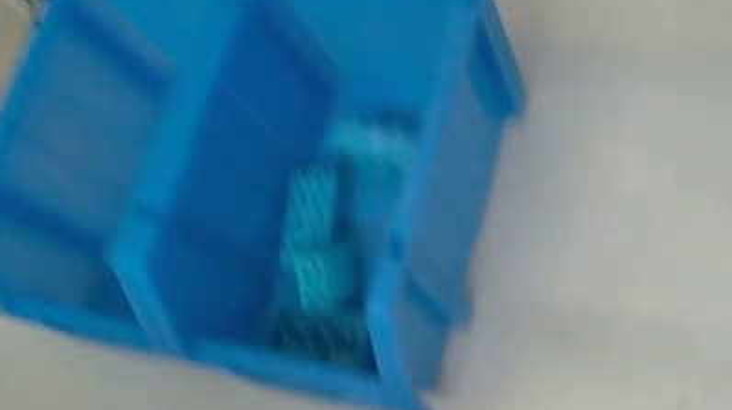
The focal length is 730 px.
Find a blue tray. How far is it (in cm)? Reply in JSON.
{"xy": [219, 45], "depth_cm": 40.0}
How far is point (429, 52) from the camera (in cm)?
44.7
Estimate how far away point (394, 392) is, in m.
0.350
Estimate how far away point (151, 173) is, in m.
0.386
